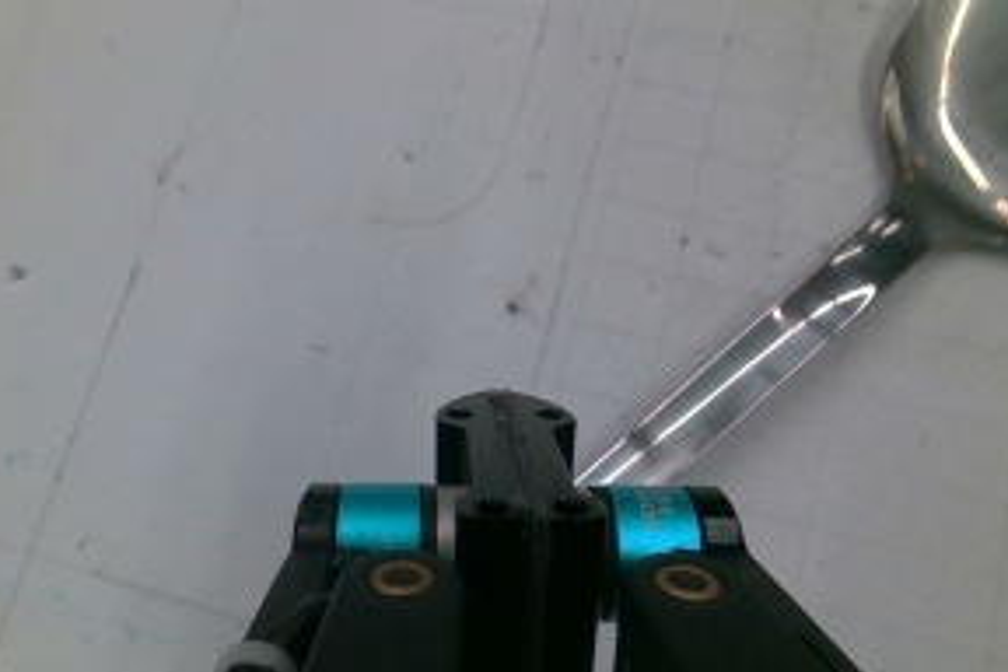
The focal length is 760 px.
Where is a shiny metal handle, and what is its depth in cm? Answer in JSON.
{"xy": [803, 323], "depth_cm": 21.0}
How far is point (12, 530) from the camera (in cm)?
22.0
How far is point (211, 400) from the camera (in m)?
0.222
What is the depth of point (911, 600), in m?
0.192
